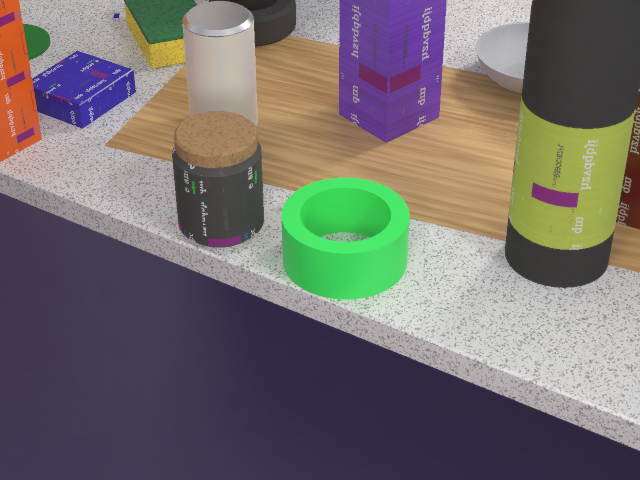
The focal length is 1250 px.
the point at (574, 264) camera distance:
1.02 m
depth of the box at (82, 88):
1.24 m
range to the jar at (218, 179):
1.03 m
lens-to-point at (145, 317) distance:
2.17 m
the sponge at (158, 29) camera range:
1.32 m
